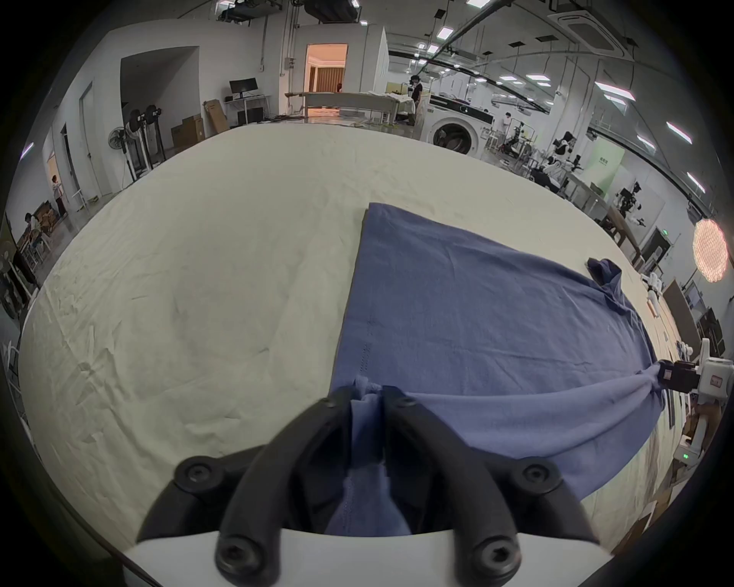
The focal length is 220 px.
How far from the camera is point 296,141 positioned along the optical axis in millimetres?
461

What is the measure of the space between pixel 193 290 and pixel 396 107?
1899 millimetres

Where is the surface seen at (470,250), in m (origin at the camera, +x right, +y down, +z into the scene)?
(0.116, -0.049, 0.225)

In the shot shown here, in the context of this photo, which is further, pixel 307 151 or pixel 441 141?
pixel 441 141

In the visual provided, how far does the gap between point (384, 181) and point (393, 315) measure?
0.842 ft

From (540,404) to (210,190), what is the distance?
0.493m

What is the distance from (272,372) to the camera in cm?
12.5

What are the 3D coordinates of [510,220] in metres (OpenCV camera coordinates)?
(0.258, -0.133, 0.322)

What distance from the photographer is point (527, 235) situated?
30.1 centimetres

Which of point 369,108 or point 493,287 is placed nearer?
point 493,287

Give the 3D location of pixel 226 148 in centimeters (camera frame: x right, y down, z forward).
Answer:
(-39.3, -40.5, 42.6)

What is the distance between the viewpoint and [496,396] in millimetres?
136

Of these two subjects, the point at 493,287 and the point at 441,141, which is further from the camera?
the point at 441,141

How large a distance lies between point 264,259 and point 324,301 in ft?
0.242

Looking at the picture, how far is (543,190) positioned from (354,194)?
880 mm

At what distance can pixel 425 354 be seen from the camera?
0.500 feet

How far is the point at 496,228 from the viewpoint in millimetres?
289

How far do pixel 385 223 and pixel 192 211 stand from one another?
0.869ft

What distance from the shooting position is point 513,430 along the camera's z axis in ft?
0.390

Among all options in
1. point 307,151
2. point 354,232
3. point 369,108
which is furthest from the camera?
point 369,108

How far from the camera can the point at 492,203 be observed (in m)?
0.357

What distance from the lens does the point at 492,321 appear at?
18.0 cm

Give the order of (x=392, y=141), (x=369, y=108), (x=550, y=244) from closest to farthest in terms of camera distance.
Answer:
(x=550, y=244) < (x=392, y=141) < (x=369, y=108)
